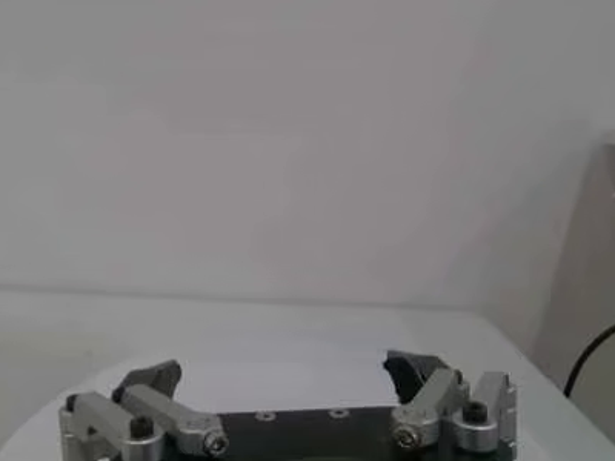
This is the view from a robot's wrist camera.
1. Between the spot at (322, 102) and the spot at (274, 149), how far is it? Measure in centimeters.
Straight line: 7.4 centimeters.
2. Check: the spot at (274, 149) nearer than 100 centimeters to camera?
Yes
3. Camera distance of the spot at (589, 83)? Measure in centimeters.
Somewhere near 58.3 centimeters.
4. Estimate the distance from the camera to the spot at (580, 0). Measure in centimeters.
That's 56.0 centimeters.
